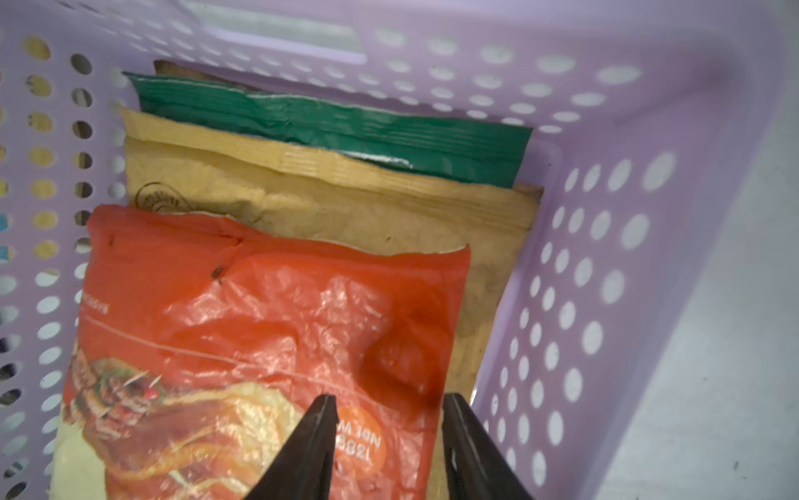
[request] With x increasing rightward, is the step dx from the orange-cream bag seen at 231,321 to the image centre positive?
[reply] Yes.
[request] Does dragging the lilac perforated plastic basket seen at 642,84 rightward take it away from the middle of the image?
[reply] Yes.
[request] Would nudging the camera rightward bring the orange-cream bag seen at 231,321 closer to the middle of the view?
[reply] No.
